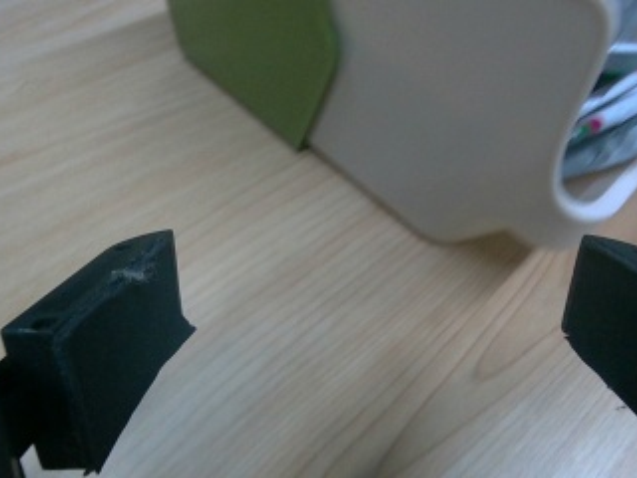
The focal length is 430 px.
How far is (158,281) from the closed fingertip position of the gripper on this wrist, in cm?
5.2

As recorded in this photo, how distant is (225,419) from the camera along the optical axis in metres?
0.15

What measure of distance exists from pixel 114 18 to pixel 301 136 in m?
0.20

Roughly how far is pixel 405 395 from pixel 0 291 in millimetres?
164

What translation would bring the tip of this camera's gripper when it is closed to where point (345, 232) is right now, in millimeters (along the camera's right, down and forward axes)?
(-1, -11, 77)

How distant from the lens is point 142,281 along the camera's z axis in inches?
3.19

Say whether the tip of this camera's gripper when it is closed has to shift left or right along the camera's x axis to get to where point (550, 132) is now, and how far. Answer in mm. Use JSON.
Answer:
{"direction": "right", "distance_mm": 47}

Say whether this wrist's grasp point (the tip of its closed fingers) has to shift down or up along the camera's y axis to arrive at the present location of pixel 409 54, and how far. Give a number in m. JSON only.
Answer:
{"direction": "up", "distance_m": 0.064}

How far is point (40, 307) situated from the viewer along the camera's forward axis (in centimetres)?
6.7

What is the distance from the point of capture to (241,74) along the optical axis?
0.22 metres

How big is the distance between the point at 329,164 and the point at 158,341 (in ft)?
0.48

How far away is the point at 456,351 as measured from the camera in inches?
6.20

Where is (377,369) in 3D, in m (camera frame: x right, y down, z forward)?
(0.021, 0.047, 0.155)

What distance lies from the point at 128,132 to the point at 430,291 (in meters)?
0.18

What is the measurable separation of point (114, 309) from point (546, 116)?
10.8cm

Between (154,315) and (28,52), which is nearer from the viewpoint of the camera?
(154,315)

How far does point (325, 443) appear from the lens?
141mm

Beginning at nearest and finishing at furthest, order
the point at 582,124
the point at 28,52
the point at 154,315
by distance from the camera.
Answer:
the point at 154,315 → the point at 582,124 → the point at 28,52

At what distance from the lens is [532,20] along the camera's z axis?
0.10m

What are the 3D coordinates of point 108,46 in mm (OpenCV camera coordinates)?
(-136, -125, 284)

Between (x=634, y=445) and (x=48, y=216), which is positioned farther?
(x=48, y=216)

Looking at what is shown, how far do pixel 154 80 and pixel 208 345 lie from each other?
17.6 cm

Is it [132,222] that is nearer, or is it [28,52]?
[132,222]

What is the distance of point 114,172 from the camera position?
21.5 centimetres

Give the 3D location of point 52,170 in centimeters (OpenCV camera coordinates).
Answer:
(-13.1, -3.4, 21.7)

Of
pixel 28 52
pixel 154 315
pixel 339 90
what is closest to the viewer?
pixel 154 315

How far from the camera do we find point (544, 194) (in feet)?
0.40
